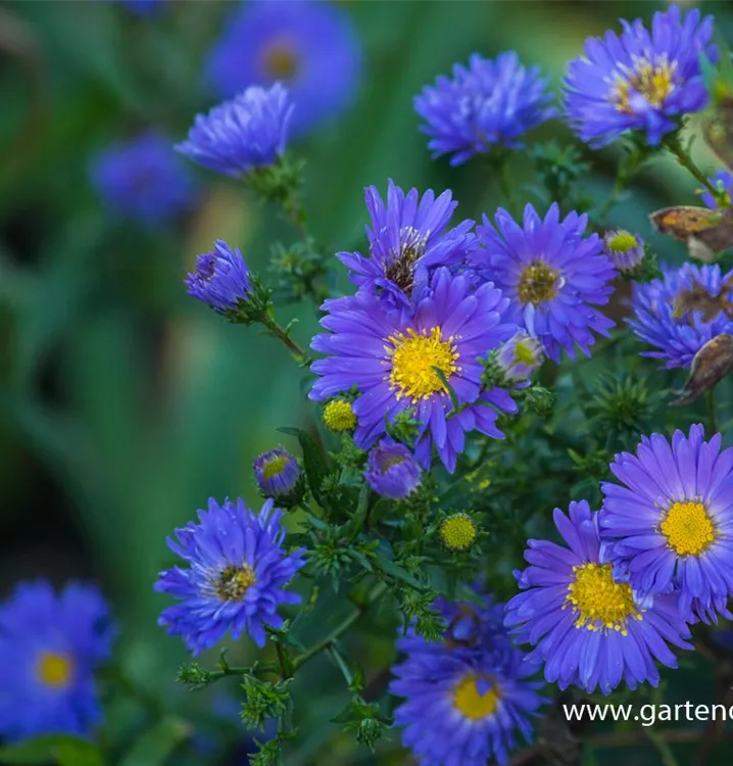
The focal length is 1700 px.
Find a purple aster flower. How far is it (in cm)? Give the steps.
Position in the image: (413, 362)
Endpoints: (315, 362), (509, 396)
Apparent size = sqrt((509 - 315)**2 + (396 - 362)**2) = 197 px
Physical size ~ 3.2 cm
Depth = focal length * physical size / apparent size = 1700 * 3.2 / 197 = 27.6 cm
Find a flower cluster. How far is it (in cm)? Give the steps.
Position in the image: (229, 575)
Endpoints: (186, 644), (272, 501)
Apparent size = sqrt((272 - 186)**2 + (644 - 501)**2) = 167 px
Physical size ~ 2.7 cm
Depth = focal length * physical size / apparent size = 1700 * 2.7 / 167 = 27.5 cm
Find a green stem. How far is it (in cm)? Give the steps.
Position in the image: (340, 627)
Endpoints: (293, 670), (386, 586)
Apparent size = sqrt((386 - 293)**2 + (670 - 586)**2) = 125 px
Physical size ~ 2.2 cm
Depth = focal length * physical size / apparent size = 1700 * 2.2 / 125 = 29.9 cm
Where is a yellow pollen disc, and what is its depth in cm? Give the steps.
Position in the image: (421, 364)
Endpoints: (396, 395), (441, 338)
Apparent size = sqrt((441 - 396)**2 + (395 - 338)**2) = 73 px
Physical size ~ 1.2 cm
Depth = focal length * physical size / apparent size = 1700 * 1.2 / 73 = 27.9 cm
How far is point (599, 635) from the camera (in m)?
0.275
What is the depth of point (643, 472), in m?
0.267
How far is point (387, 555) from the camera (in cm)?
27.6
